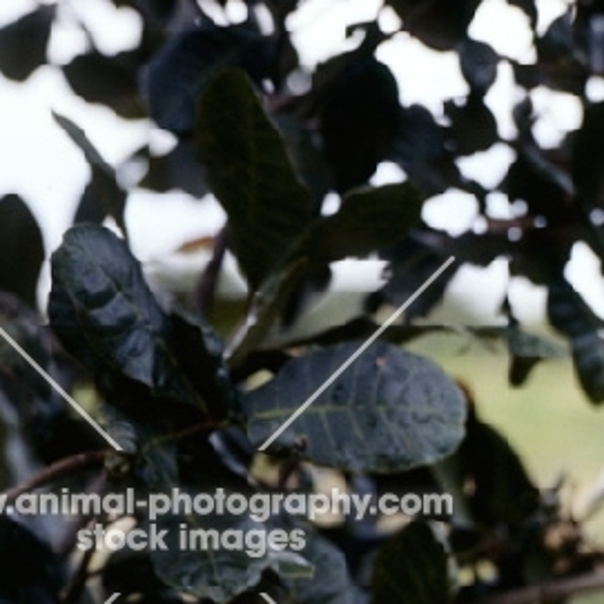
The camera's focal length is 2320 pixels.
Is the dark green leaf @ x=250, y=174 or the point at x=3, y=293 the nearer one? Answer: The dark green leaf @ x=250, y=174
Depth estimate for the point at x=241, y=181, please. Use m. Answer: ~0.682 m
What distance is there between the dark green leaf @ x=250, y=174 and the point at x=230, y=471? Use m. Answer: ~0.087 m
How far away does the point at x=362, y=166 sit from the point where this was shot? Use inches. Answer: ~31.2 in
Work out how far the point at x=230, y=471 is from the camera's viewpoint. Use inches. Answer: ~27.0 in
